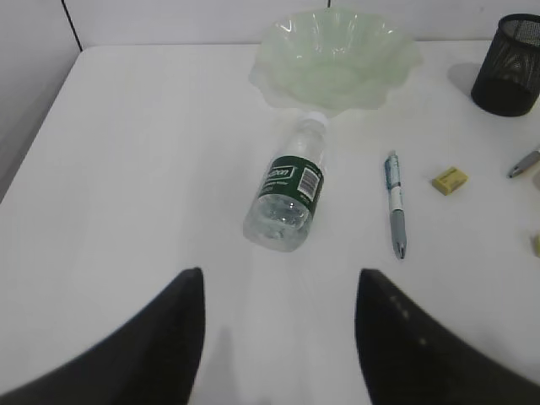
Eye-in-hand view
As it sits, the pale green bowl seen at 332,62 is 51 mm tall.
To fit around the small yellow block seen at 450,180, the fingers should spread 22 mm.
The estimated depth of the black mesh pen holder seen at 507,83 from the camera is 510 mm.
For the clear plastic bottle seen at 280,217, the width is 55 mm.
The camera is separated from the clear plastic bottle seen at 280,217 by 379 mm.
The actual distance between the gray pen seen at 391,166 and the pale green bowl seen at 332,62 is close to 230 mm.
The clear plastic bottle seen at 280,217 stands 55 mm high.
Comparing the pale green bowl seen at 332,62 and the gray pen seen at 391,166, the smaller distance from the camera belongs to the gray pen.
